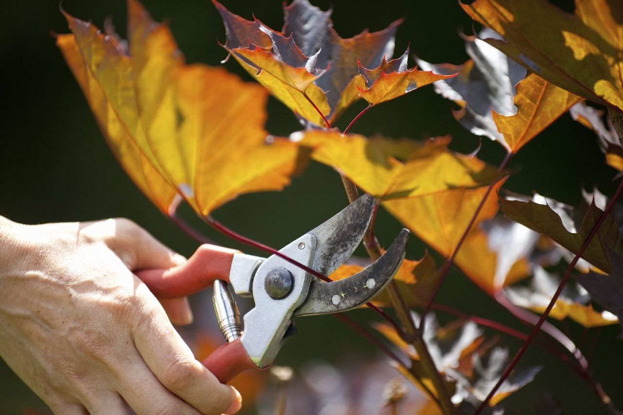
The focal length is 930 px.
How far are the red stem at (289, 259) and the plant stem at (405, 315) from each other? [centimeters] 8
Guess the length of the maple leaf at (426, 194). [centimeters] 11
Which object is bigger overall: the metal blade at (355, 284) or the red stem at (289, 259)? red stem
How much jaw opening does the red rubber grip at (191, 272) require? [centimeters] 2
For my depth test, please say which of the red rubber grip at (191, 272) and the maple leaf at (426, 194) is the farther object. red rubber grip
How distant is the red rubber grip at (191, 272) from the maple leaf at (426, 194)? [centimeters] 18
